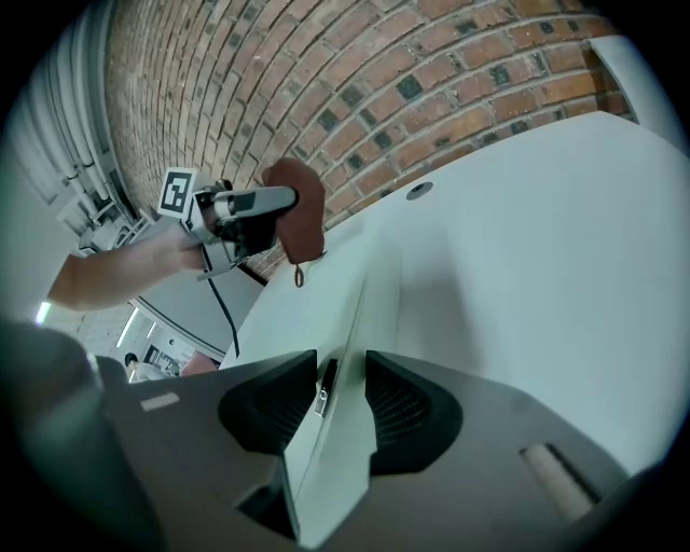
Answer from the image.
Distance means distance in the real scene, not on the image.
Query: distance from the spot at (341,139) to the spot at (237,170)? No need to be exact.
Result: 40cm
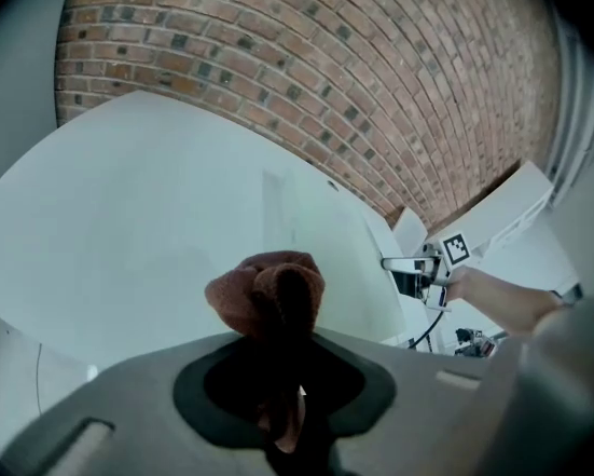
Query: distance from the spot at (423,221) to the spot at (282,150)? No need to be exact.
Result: 111cm
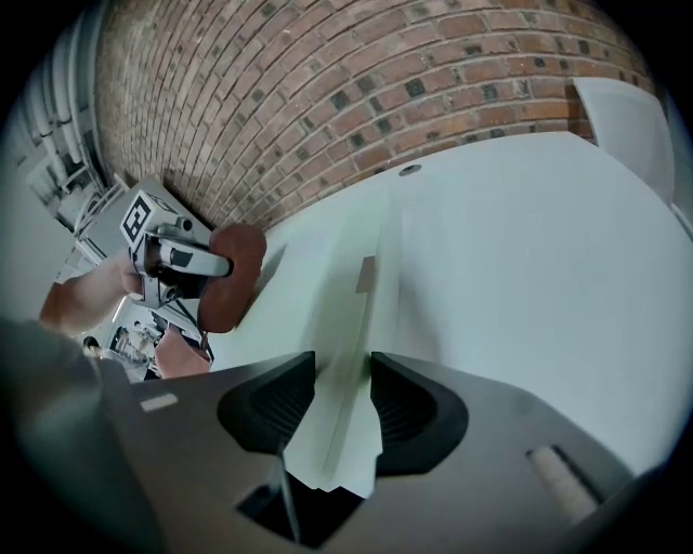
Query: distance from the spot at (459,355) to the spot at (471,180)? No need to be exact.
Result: 28cm
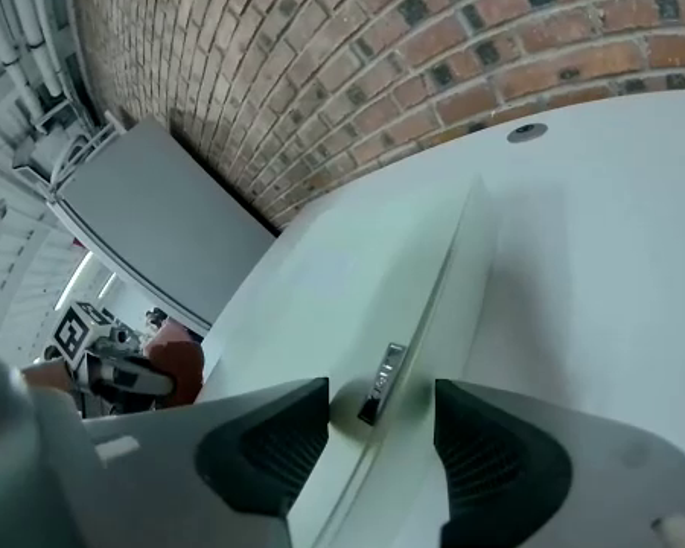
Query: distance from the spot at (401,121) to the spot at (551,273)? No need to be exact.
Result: 43cm
